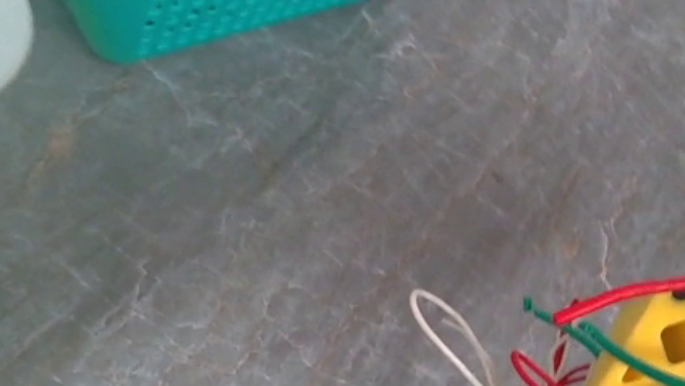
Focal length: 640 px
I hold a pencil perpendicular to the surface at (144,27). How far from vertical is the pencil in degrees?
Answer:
about 75 deg
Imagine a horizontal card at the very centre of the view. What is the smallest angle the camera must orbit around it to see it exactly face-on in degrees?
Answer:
about 31 deg
